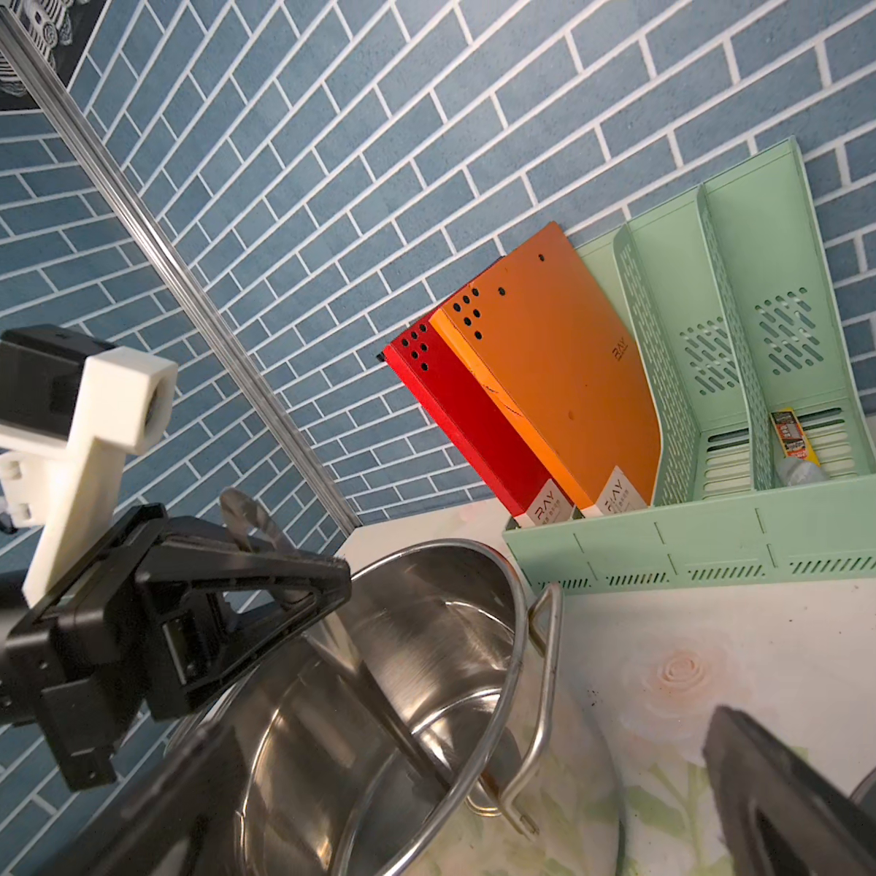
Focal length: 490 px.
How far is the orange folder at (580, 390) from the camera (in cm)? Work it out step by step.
Real size ≈ 26.7 cm
Edge pixels: (489, 268), (653, 487)
Size in the image = sqrt((653 - 489)^2 + (487 - 268)^2) = 274 px
Distance = focal length * real size / size in the image = 490 * 26.7 / 274 = 47.7 cm
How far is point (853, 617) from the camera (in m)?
0.369
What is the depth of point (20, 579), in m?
0.202
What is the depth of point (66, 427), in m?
0.184
